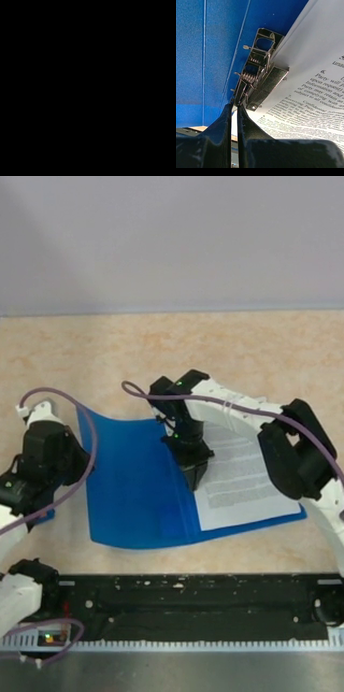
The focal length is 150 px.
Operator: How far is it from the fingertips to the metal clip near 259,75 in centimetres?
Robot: 6.1
